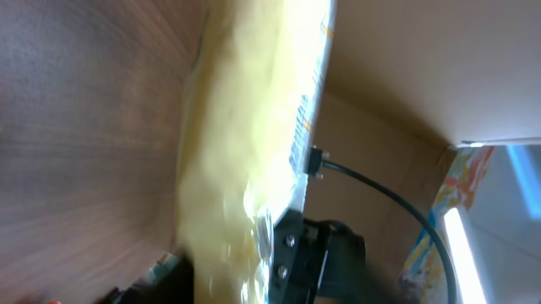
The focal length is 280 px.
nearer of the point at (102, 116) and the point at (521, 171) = The point at (102, 116)
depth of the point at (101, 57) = 0.23 metres
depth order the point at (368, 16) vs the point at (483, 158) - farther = The point at (483, 158)
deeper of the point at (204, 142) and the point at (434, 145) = The point at (434, 145)
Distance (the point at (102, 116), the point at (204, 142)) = 0.27 metres
